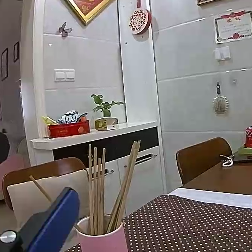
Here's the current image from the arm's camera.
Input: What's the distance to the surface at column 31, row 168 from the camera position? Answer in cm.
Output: 100.6 cm.
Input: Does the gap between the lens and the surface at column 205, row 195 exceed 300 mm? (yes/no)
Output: Yes.
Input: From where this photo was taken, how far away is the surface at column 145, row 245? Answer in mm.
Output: 457 mm.
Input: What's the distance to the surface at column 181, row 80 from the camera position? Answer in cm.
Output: 161.7 cm.
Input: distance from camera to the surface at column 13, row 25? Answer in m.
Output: 3.270 m.
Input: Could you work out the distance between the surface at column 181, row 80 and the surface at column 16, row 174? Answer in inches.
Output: 48.9 in.
